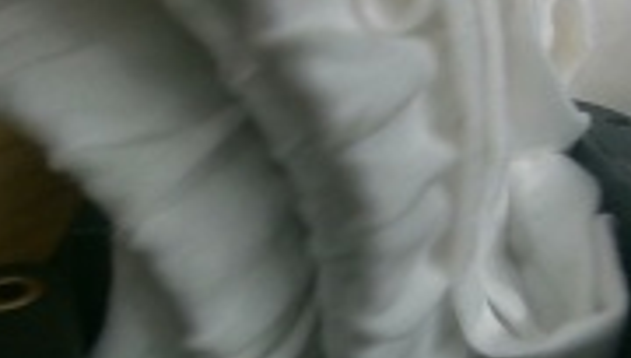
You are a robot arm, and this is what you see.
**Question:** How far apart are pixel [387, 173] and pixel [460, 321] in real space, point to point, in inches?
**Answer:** I'd say 0.7 inches.

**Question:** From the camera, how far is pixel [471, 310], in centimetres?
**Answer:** Around 7.7 centimetres.

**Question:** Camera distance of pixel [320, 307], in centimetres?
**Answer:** Approximately 7.8 centimetres.

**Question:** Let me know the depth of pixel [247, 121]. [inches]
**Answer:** That's 3.0 inches.

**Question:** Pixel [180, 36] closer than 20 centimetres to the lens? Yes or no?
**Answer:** Yes.

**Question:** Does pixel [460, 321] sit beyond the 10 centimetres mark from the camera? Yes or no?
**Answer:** No.

